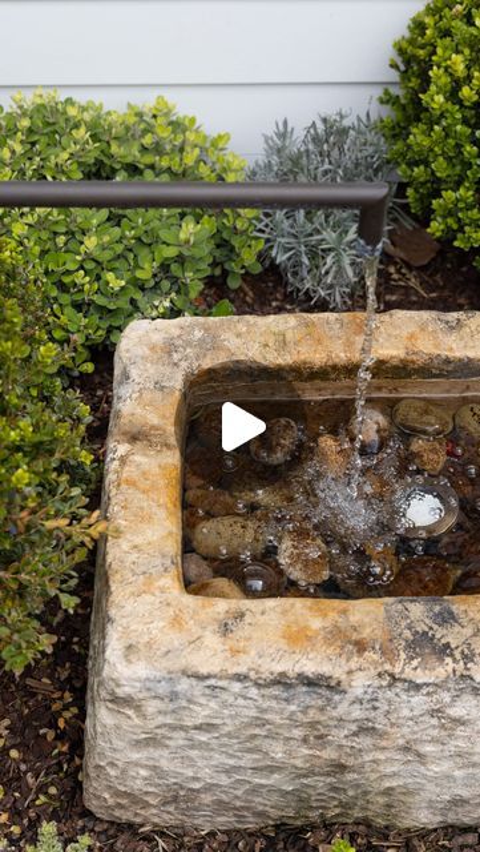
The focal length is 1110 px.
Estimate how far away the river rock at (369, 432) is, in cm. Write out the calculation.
Endpoints: (368, 405), (368, 454)
True size ≈ 12.5 cm
Apparent size = 454 - 405 = 49 px
Distance = focal length * true size / apparent size = 1110 * 12.5 / 49 = 283.2 cm
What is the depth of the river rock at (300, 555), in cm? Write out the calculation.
Endpoints: (303, 525), (303, 586)
True size ≈ 14.2 cm
Apparent size = 586 - 525 = 61 px
Distance = focal length * true size / apparent size = 1110 * 14.2 / 61 = 258.4 cm
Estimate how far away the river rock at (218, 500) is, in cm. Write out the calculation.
Endpoints: (184, 496), (245, 509)
True size ≈ 15.0 cm
Apparent size = sqrt((245 - 184)^2 + (509 - 496)^2) = 62 px
Distance = focal length * true size / apparent size = 1110 * 15.0 / 62 = 268.5 cm
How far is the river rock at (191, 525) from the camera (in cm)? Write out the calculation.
Endpoints: (190, 507), (190, 542)
True size ≈ 8.3 cm
Apparent size = 542 - 507 = 35 px
Distance = focal length * true size / apparent size = 1110 * 8.3 / 35 = 263.2 cm
